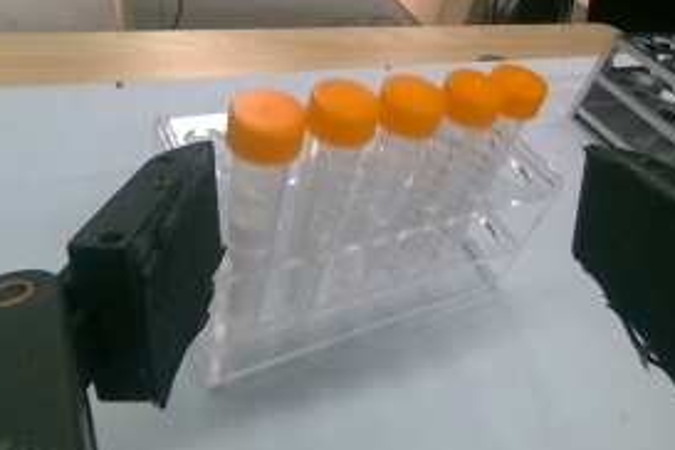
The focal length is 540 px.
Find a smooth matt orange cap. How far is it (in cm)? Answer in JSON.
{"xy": [522, 87], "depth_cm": 18.5}
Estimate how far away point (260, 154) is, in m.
0.142
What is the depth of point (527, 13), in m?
1.518
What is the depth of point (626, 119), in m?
0.393
